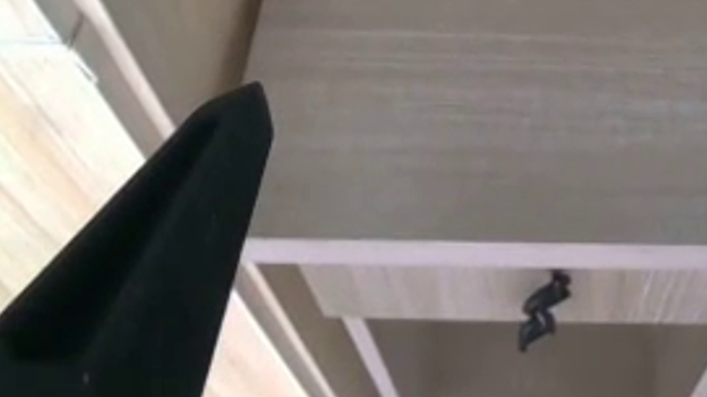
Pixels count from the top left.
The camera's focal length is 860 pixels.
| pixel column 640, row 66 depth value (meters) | 0.46 |
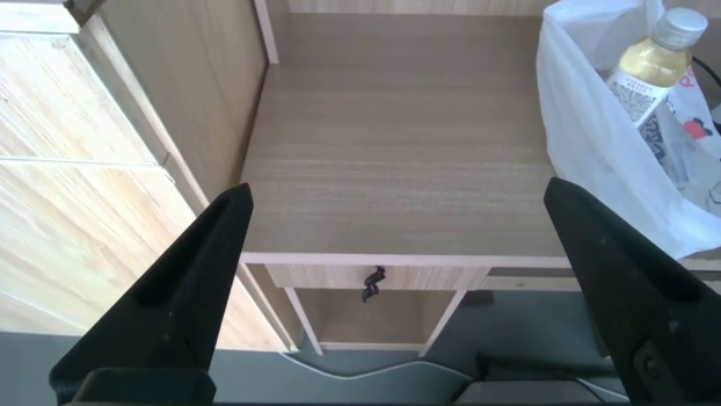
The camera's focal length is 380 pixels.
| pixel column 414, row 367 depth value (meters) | 1.03 |
